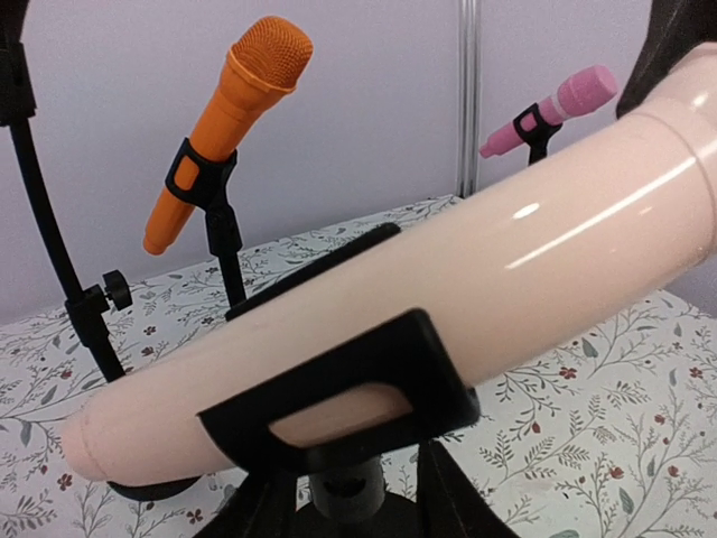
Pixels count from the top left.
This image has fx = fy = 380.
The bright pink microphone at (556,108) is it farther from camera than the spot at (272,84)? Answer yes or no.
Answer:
yes
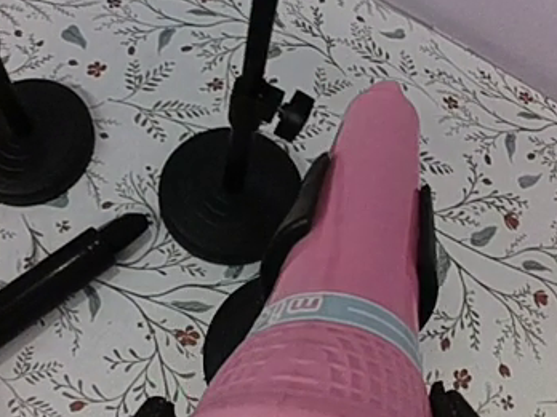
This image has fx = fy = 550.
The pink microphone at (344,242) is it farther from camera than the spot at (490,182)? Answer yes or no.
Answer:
no
